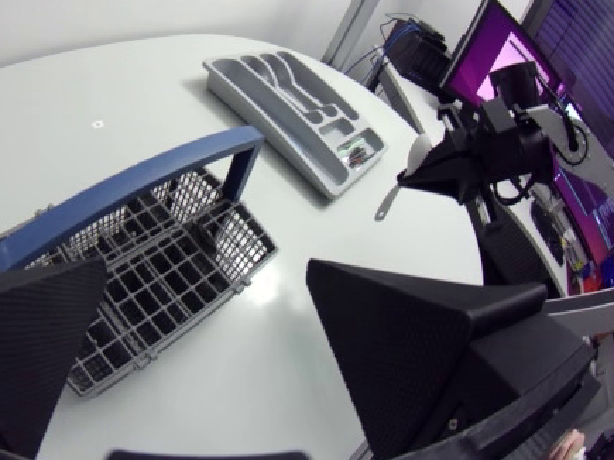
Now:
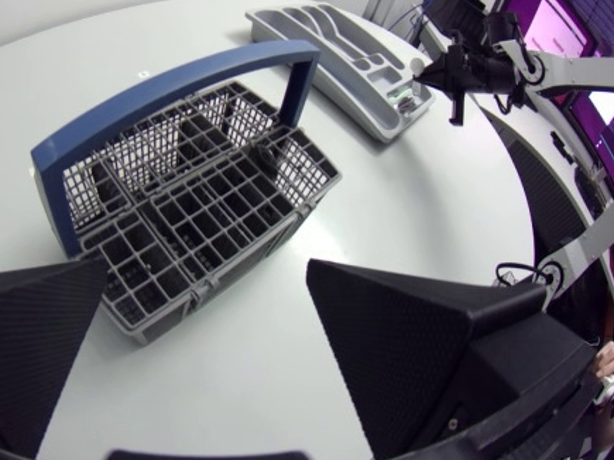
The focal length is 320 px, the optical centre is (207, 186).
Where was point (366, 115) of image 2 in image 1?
[314, 171]
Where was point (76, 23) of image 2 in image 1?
[37, 61]
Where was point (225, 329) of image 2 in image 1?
[169, 383]
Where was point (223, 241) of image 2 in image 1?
[162, 318]
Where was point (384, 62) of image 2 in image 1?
[338, 114]
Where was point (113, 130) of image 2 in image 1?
[59, 241]
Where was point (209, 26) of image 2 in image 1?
[166, 72]
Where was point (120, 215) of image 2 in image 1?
hidden
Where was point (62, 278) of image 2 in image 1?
on the gripper
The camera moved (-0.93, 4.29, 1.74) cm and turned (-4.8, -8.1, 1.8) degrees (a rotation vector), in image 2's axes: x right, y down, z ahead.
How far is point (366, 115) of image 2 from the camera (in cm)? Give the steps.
Same point in image 1: (314, 171)
Lens distortion: too large to triangulate
Estimated depth ≈ 45.0 cm
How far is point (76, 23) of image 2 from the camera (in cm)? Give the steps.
Same point in image 1: (37, 61)
Lens distortion: too large to triangulate
Estimated depth ≈ 57.9 cm
